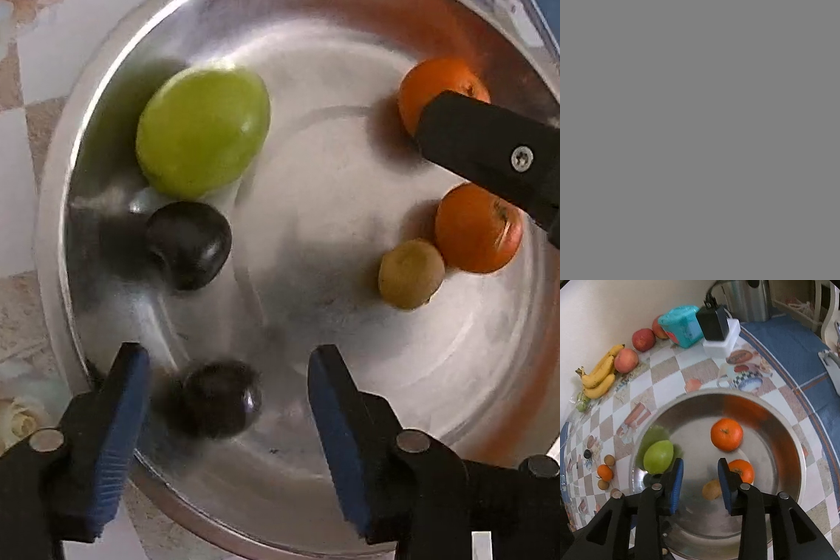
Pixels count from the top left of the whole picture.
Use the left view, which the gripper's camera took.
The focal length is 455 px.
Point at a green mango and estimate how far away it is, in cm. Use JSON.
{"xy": [204, 140], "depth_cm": 13.2}
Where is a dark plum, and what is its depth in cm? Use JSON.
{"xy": [220, 398], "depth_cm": 13.5}
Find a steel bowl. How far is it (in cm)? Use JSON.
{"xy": [548, 328], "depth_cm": 17.0}
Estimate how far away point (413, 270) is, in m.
0.149
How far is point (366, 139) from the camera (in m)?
0.177
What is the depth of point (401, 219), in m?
0.175
